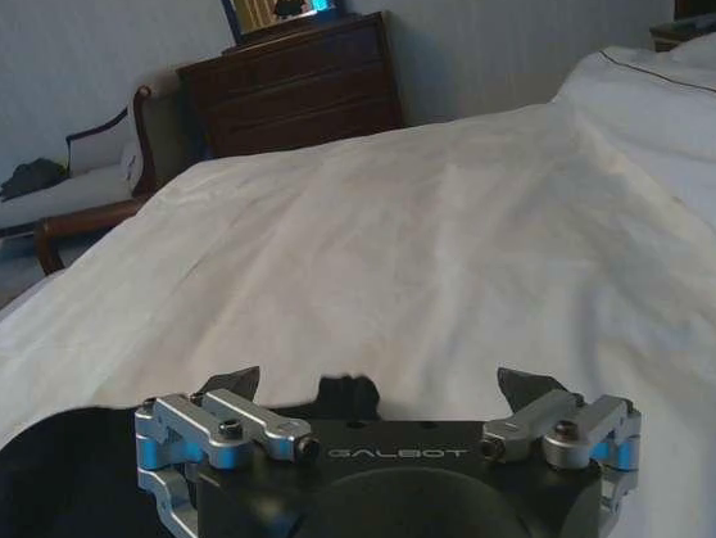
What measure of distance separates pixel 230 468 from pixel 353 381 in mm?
310

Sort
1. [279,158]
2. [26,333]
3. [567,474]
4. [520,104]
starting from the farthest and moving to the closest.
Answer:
[520,104]
[279,158]
[26,333]
[567,474]

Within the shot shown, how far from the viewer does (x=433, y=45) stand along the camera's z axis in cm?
290.6

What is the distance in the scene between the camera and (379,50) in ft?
8.267

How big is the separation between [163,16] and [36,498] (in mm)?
3234

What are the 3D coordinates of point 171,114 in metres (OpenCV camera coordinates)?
(-1.047, -0.864, 2.789)

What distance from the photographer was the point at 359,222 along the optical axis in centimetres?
77.6

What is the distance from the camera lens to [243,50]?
2.596 meters

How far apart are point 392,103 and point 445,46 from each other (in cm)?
60.3

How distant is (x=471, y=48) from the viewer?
2.891 metres

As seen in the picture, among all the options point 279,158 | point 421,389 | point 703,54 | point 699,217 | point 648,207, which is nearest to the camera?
point 421,389

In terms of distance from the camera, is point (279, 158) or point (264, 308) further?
point (279, 158)

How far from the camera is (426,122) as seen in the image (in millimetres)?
3104

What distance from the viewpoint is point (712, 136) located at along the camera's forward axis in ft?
1.992

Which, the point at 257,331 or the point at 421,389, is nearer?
the point at 421,389

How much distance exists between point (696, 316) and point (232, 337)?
0.468 m

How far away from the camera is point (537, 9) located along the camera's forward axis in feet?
9.047

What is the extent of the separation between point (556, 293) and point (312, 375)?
24.5 cm

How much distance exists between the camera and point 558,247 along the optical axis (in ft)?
1.787

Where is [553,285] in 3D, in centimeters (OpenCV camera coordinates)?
(19.0, 1.6, 48.8)

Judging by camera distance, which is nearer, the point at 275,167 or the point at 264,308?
the point at 264,308

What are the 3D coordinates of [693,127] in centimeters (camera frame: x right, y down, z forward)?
(43.7, -18.4, 64.8)

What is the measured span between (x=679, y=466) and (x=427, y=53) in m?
2.966
